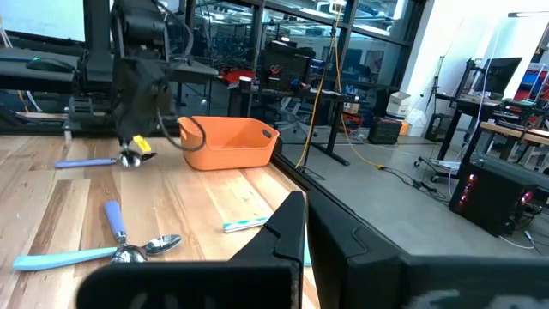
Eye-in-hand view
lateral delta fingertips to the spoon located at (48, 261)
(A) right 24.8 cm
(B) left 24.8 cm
(B) left 24.8 cm
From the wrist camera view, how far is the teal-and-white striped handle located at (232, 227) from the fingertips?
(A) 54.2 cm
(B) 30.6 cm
(B) 30.6 cm
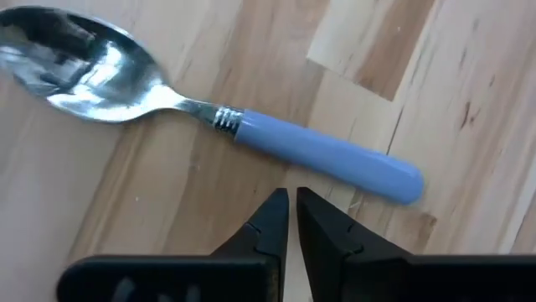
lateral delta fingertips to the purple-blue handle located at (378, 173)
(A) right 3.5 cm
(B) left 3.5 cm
(A) right 3.5 cm
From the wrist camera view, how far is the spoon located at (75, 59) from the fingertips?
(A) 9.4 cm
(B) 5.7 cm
(A) 9.4 cm
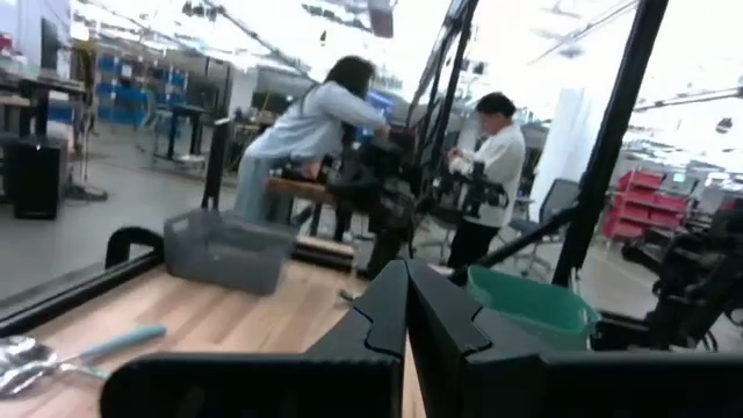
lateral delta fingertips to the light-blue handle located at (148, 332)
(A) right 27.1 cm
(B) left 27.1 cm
(B) left 27.1 cm
